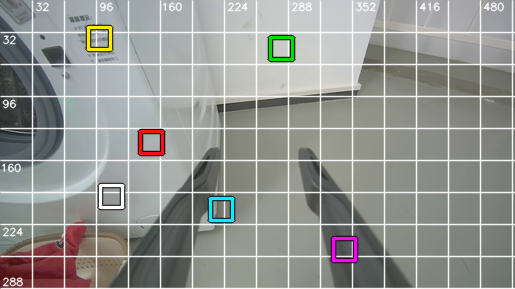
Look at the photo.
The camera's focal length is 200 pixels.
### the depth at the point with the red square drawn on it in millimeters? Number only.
295

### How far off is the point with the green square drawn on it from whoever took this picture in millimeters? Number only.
791

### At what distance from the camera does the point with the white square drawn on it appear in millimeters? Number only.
371

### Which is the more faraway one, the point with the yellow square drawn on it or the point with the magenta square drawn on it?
point with the yellow square drawn on it

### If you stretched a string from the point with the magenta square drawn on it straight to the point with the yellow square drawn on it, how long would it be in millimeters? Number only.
270

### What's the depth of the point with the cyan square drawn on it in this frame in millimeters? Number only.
591

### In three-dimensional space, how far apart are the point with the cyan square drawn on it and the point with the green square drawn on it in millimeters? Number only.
641

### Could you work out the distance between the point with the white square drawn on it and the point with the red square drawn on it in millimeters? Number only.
173

